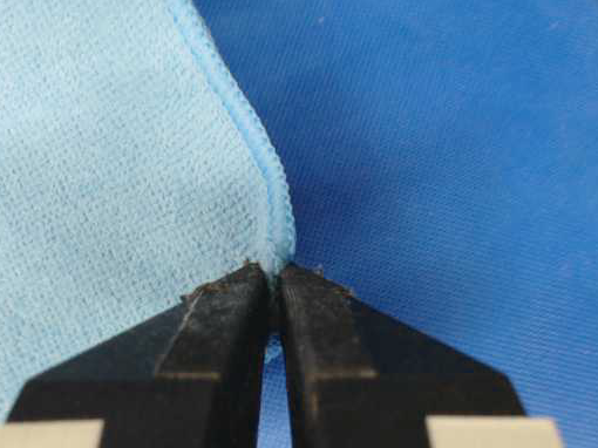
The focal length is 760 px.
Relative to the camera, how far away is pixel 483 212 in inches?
7.82

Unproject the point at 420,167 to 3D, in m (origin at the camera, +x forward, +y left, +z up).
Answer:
(0.199, -0.031, 0.015)

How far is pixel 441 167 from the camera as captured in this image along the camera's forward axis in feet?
0.66

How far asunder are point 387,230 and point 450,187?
0.81 inches

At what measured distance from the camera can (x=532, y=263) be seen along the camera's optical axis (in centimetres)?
19.7

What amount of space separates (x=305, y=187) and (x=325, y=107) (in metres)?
0.02

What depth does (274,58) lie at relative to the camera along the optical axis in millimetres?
201

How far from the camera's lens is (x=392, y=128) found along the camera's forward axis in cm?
20.0

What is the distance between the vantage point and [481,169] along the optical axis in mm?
201

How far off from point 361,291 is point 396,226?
0.062 ft

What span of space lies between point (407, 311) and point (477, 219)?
3.0 cm

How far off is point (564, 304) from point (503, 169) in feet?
0.12

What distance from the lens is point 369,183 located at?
197 mm

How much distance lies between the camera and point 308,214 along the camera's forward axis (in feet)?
0.63

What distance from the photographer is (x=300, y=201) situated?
0.19 meters

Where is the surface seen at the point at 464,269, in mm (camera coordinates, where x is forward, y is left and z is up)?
(195, -42, -12)

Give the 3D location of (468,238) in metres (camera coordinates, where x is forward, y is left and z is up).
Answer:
(0.197, -0.043, -0.004)
